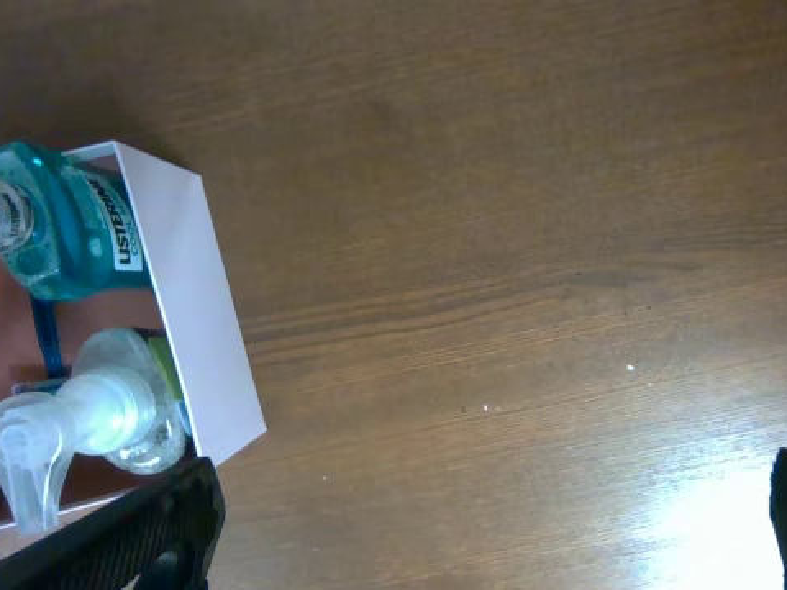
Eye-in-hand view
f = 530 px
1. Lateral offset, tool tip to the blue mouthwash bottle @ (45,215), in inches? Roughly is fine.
Something like 8in left.
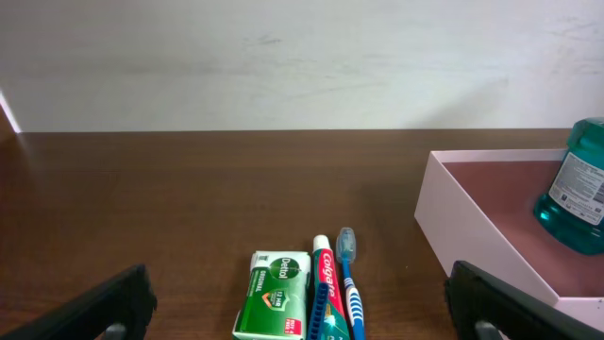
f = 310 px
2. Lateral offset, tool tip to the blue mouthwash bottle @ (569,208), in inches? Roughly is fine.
Something like 11in right.
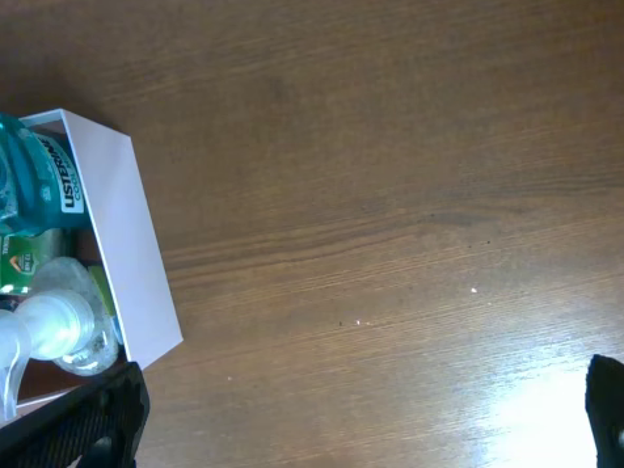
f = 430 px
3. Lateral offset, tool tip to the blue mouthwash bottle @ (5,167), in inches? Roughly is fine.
Something like 8in left.
